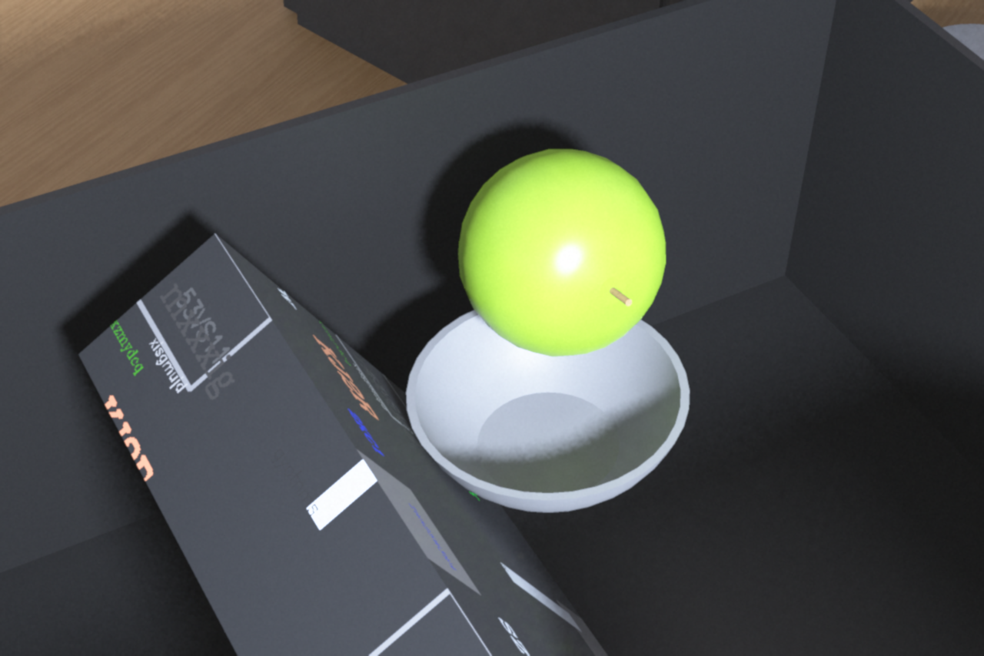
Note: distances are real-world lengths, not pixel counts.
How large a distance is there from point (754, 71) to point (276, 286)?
0.750ft

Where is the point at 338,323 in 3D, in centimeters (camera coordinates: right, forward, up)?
(-5.9, 66.3, 0.2)

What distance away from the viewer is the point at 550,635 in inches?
20.88

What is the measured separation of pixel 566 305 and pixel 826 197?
0.212m

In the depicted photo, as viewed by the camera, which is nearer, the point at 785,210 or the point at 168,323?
the point at 168,323

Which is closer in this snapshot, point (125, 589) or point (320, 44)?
point (125, 589)

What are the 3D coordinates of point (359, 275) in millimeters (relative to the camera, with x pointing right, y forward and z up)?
(-50, 651, 20)

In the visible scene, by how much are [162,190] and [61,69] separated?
13.85 inches

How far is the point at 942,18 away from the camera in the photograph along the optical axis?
0.950m

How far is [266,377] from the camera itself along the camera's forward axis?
51.4 centimetres

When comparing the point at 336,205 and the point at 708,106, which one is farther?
the point at 708,106

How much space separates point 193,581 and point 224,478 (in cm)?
16.5

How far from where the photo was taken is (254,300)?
1.741 feet

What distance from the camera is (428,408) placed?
1.996 feet

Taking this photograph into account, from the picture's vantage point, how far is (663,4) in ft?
2.452

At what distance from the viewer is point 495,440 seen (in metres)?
0.621

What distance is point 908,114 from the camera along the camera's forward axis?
0.669 meters
